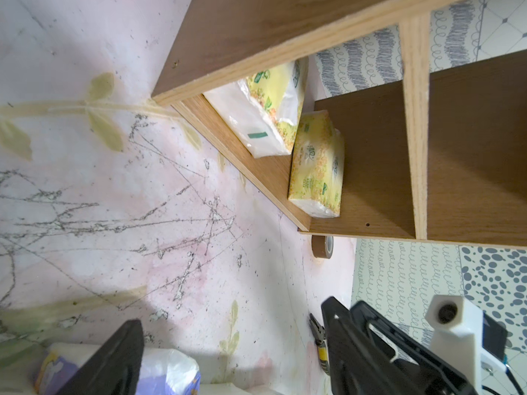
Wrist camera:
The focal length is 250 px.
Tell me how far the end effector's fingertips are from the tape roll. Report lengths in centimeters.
40.4 centimetres
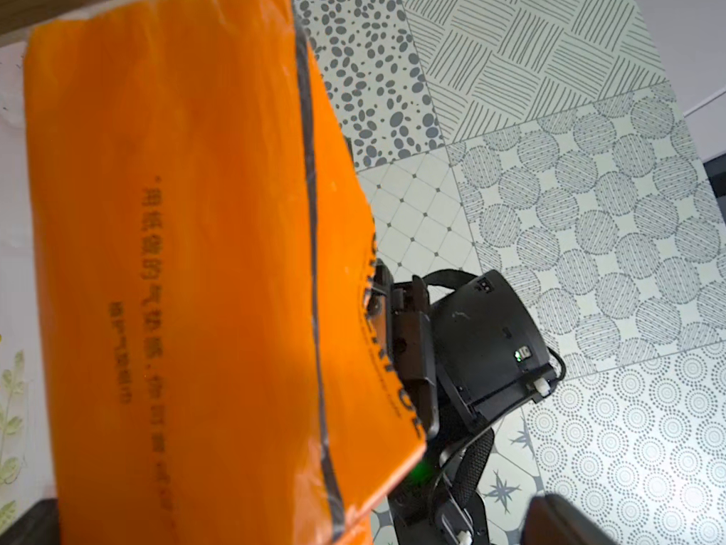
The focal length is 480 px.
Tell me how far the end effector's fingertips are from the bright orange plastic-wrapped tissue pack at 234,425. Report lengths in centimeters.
3.1 centimetres
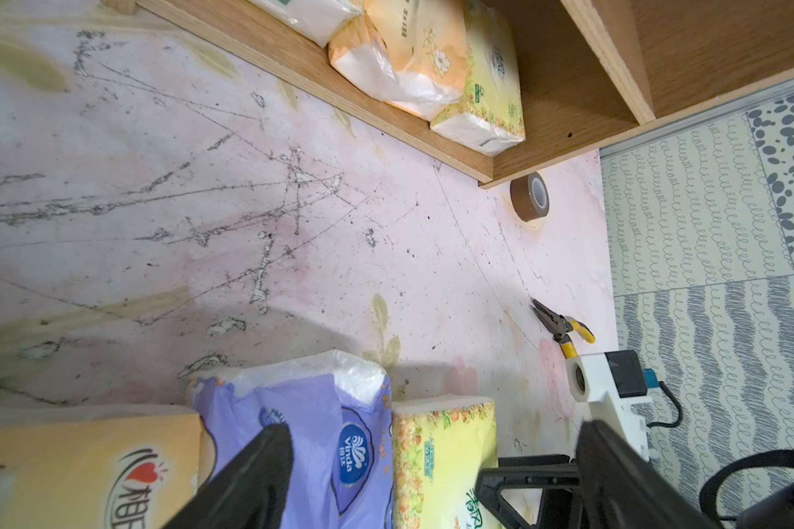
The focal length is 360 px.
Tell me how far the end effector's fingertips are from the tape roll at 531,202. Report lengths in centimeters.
36.9 centimetres
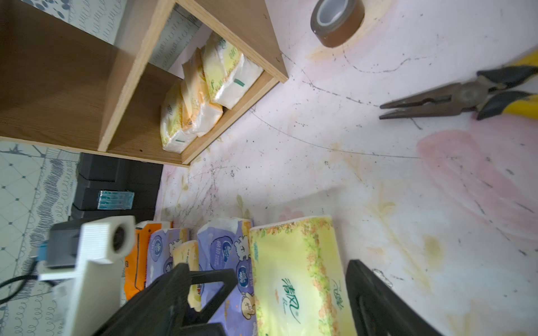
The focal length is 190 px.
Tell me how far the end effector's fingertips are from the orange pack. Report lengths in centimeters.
44.9 centimetres
